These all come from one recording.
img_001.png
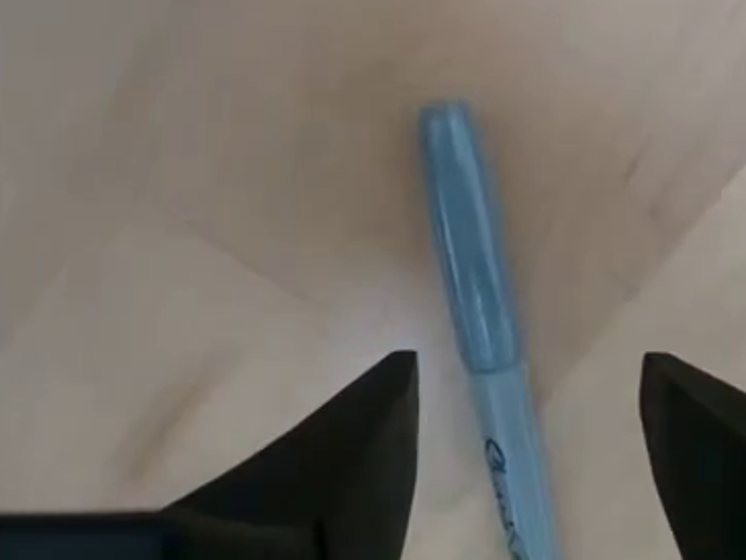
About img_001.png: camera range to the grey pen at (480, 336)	13.6 centimeters.
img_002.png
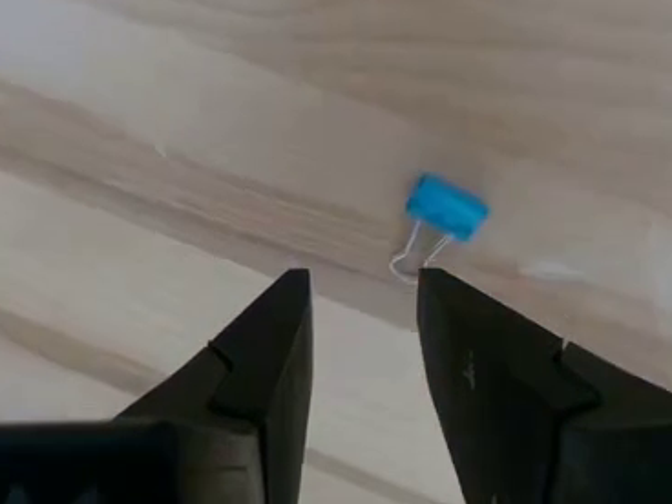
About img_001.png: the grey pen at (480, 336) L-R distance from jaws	Left by 0.7 centimeters.
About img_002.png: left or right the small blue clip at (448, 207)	Right.
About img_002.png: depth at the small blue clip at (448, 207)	11.7 centimeters.
